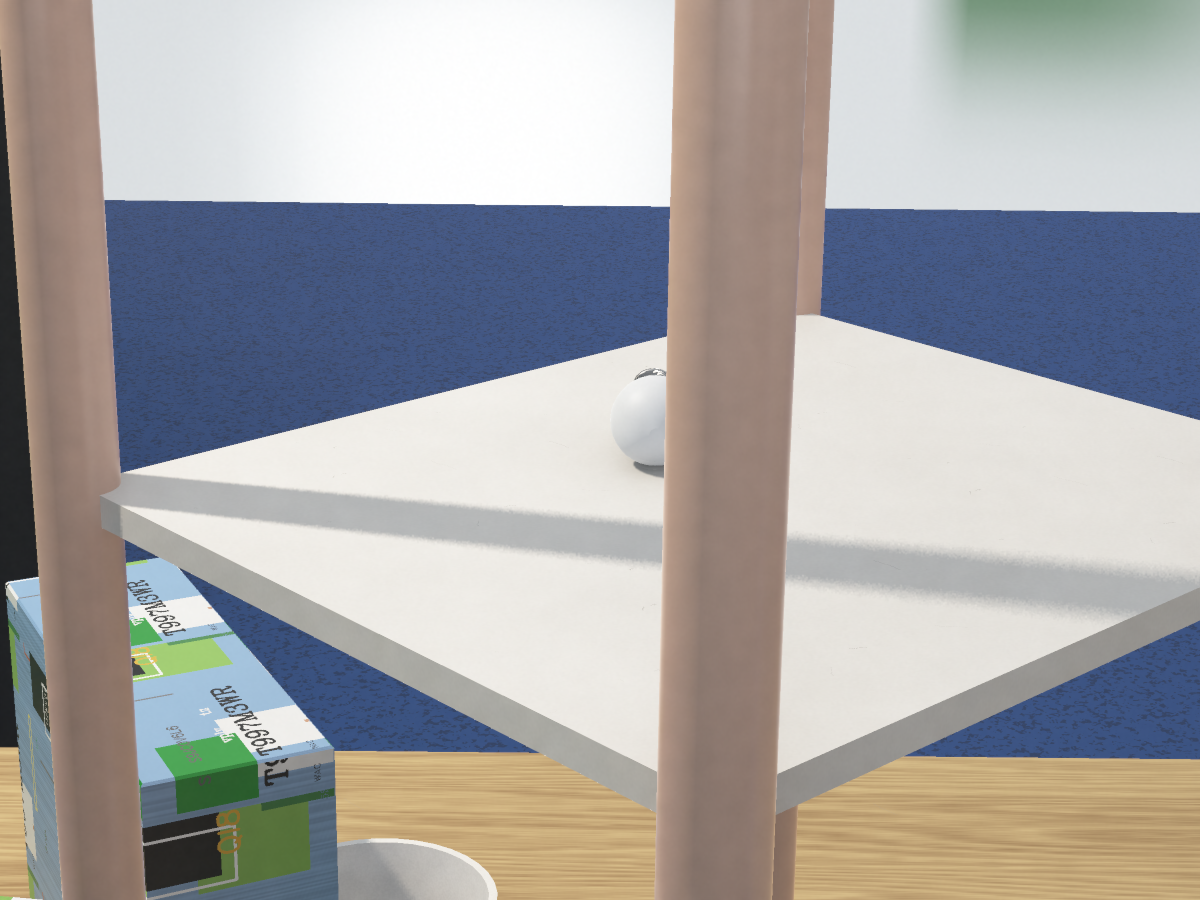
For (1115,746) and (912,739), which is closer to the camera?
(912,739)

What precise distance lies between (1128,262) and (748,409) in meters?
4.44

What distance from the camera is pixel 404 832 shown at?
3.475 ft

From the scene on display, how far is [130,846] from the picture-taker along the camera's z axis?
569 mm

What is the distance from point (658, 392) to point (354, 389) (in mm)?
3250

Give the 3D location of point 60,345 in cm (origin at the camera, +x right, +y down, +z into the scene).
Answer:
(-12.4, -2.4, 52.2)

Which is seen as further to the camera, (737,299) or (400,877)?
(400,877)

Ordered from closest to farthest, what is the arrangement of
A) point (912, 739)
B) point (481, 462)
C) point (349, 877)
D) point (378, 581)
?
point (912, 739) → point (378, 581) → point (481, 462) → point (349, 877)

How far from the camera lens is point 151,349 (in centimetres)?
397.7

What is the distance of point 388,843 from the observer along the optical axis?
0.84 metres

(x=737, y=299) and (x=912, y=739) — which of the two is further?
(x=912, y=739)

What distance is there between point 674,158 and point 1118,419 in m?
0.28

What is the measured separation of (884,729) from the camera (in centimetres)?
42.4

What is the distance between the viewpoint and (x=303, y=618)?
18.96 inches

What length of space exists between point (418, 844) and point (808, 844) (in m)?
0.27

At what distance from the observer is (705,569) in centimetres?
37.0

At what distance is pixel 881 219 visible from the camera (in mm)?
4994

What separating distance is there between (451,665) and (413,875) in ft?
1.36

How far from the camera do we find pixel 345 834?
1057 mm

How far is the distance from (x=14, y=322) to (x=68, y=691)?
186.2 centimetres

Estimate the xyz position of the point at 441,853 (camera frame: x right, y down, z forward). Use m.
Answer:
(-0.058, 0.149, 0.838)

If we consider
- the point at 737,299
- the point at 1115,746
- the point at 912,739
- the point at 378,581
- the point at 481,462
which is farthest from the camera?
the point at 1115,746

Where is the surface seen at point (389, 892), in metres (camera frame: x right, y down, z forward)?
(-0.078, 0.165, 0.848)
